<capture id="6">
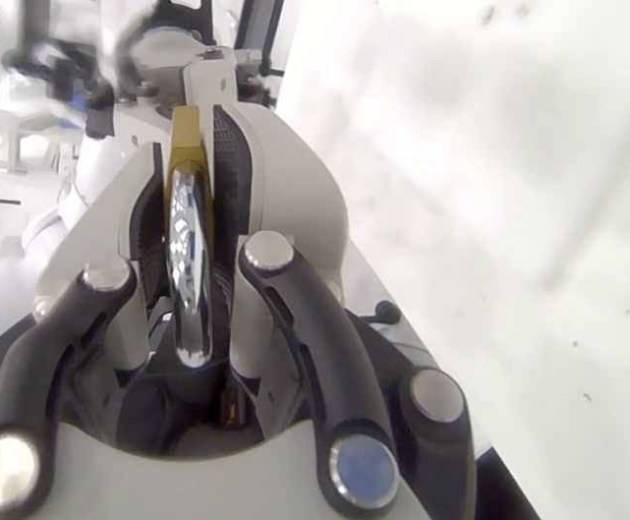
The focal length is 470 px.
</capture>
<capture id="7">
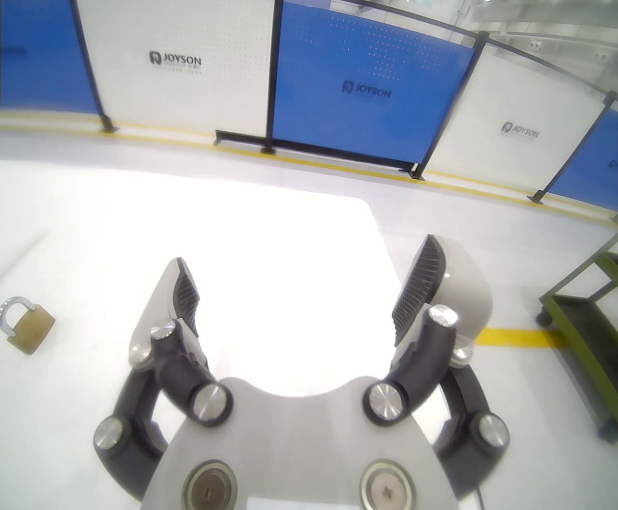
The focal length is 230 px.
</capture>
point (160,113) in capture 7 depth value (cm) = 189
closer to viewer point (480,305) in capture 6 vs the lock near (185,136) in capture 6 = lock near (185,136) in capture 6
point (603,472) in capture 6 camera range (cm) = 24
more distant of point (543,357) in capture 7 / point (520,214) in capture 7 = point (520,214) in capture 7
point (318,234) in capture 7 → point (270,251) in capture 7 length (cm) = 10
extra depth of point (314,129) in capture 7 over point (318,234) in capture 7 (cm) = 152
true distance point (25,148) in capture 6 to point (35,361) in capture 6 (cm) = 591
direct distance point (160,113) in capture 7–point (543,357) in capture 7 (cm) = 307
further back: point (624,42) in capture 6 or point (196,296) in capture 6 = point (624,42) in capture 6
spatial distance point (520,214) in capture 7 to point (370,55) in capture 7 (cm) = 191
